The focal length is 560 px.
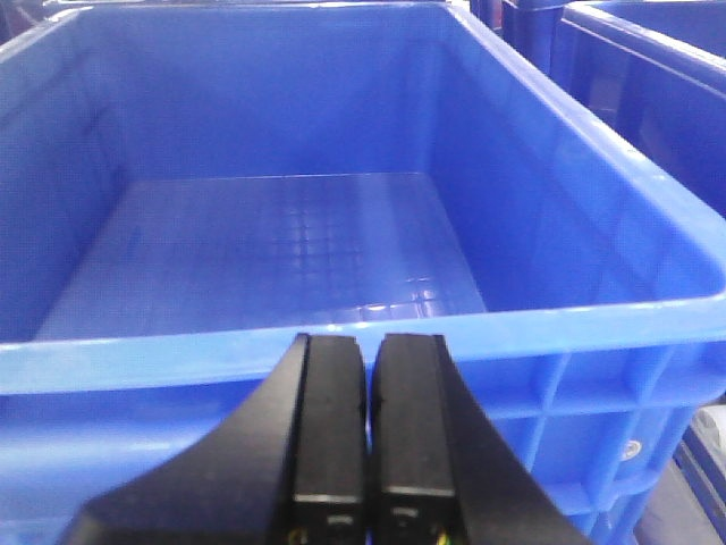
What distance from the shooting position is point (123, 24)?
1.520 ft

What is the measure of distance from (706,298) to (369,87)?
0.39 meters

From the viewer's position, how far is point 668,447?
198 millimetres

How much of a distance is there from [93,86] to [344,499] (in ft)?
1.46

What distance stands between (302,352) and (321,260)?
13.29 inches

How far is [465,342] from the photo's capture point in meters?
0.14

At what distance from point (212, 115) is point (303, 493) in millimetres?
459

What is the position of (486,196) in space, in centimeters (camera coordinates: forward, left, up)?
(37.1, -8.9, 3.3)

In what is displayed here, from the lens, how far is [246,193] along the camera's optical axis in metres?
0.52

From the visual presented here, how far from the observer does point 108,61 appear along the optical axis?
0.45 metres

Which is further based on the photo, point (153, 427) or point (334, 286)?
point (334, 286)

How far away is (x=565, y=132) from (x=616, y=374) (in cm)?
12.6

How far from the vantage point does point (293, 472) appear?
76 millimetres

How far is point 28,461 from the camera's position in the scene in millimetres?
151

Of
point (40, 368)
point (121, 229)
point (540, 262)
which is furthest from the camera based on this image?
point (121, 229)

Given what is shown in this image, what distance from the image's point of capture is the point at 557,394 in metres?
0.16

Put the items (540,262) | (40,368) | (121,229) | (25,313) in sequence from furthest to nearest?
1. (121,229)
2. (25,313)
3. (540,262)
4. (40,368)

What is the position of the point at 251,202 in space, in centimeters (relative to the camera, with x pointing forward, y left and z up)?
(50.6, 9.0, 4.0)

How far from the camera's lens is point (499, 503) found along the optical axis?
0.226 ft

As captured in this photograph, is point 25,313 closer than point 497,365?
No

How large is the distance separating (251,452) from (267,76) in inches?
17.45

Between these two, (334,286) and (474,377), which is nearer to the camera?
(474,377)

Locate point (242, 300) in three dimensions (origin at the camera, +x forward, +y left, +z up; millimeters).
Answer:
(387, 75, -37)
